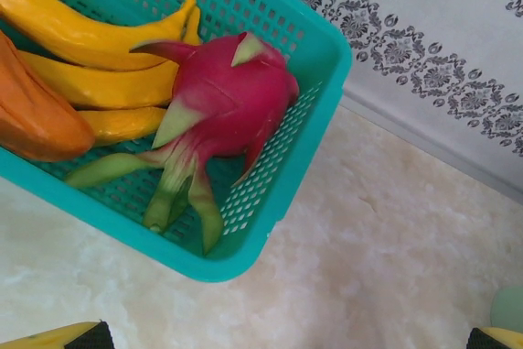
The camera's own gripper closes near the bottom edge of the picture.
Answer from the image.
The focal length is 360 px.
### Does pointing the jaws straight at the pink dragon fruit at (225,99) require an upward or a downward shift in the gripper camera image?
up

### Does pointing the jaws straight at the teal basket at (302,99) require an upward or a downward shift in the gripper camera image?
up

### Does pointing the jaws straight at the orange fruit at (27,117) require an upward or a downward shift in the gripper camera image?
up

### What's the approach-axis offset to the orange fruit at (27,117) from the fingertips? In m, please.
0.160

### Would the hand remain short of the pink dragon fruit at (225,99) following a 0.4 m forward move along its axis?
no

